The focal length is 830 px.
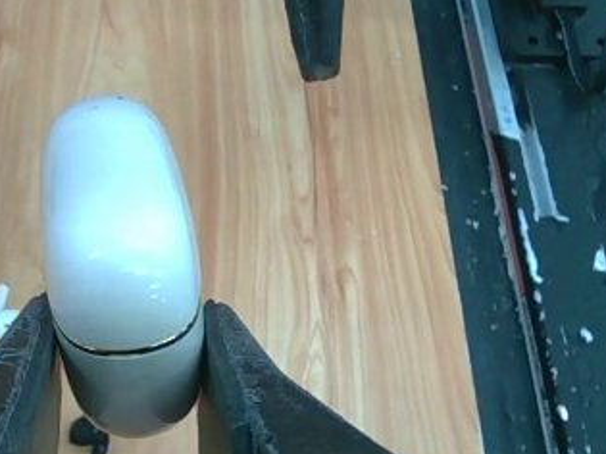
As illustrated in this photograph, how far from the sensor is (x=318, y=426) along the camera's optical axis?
9.8cm

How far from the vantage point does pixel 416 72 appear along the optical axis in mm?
504

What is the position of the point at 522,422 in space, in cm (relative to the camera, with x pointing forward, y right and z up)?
(41.5, 10.0, -9.1)

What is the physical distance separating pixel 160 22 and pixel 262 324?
7.91 inches

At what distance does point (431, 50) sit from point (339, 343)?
0.657 ft

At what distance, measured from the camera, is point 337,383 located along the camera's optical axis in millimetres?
406

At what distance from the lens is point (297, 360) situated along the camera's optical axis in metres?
0.408

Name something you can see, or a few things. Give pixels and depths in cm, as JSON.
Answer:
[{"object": "white charging case", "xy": [120, 235], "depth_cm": 11.0}]

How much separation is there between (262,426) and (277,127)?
1.259 ft

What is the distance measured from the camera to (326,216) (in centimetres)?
44.9

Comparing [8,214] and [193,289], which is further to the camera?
[8,214]

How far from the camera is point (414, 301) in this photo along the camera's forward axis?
43.4cm

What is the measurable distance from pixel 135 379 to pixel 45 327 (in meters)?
0.022

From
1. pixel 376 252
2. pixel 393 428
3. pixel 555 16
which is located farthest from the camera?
pixel 555 16

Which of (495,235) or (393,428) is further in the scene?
(495,235)

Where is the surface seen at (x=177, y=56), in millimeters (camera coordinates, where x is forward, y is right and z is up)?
(484, -74, 100)

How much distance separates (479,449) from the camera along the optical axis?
403 millimetres

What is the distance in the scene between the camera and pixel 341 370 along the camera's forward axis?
41.0cm
